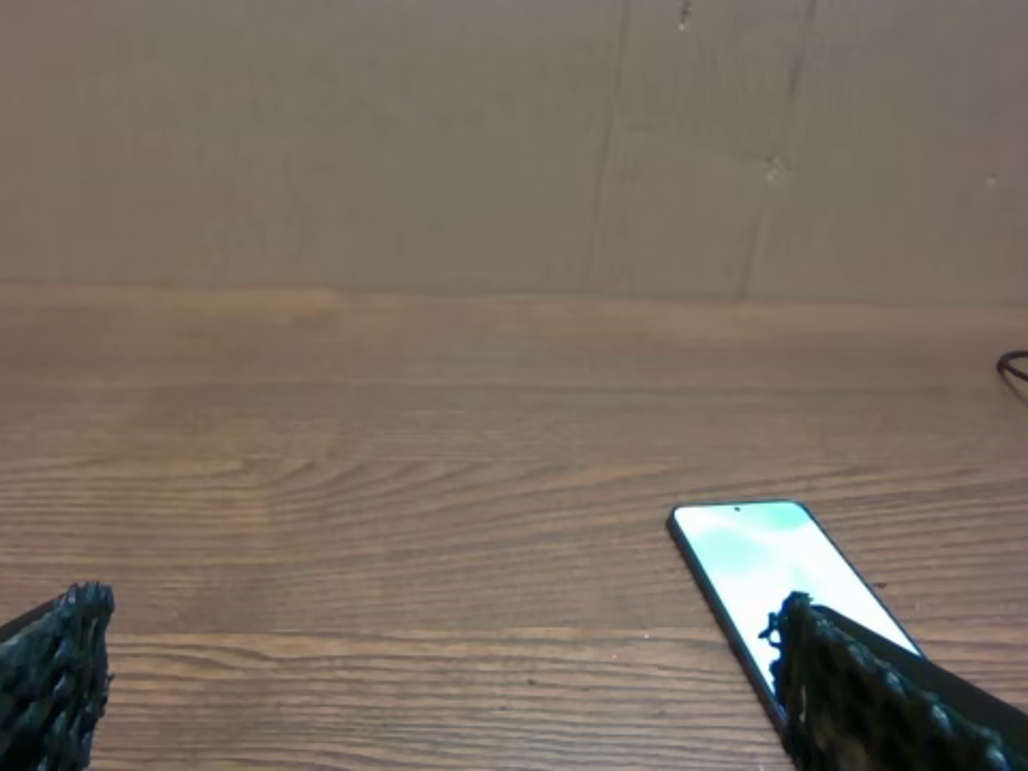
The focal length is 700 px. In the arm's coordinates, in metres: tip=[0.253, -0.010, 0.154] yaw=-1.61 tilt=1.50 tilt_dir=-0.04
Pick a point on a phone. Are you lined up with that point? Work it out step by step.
Phone: pixel (759, 553)
Going straight down, the gripper lands: below the picture
Offset right in the picture ≈ 0.158 m
Offset up in the picture ≈ 0.187 m
Picture right, in the arm's axes = (cos(yaw), sin(yaw)) = (cos(-1.61), sin(-1.61)) = (-0.039, -0.999)
Picture up, in the arm's axes = (-sin(yaw), cos(yaw)) = (0.999, -0.039)
Move = offset right · picture right + offset up · picture up = 0.158 · (-0.039, -0.999) + 0.187 · (0.999, -0.039) = (0.181, -0.165) m
New position = tip + move = (0.253, -0.010) + (0.181, -0.165) = (0.434, -0.175) m
Distance to move = √(0.181² + (-0.165)²) = 0.245 m
Lined up (within 0.02 m)? 0.245 ≥ 0.02, so no
